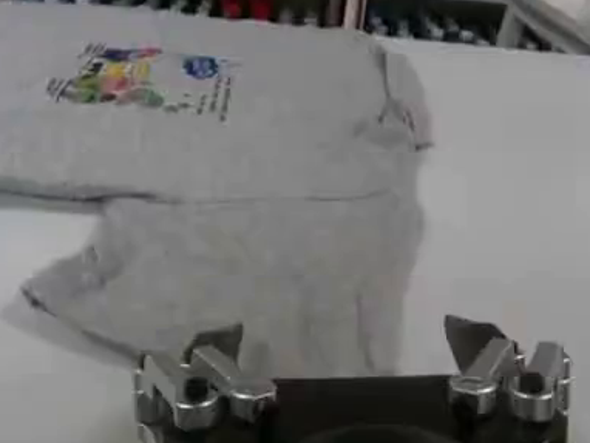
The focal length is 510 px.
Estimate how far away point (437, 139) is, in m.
0.433
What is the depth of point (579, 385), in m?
0.241
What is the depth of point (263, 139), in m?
0.396
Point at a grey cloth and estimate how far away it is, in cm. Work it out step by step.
Location: (292, 267)
Edge pixels: (28, 297), (406, 279)
Span in the image = √((406 - 28)² + (297 - 279)²) = 378 px
Actual span ≈ 19.0 cm
Distance = focal length · actual span / span in the image = 510 · 19.0 / 378 = 25.6 cm
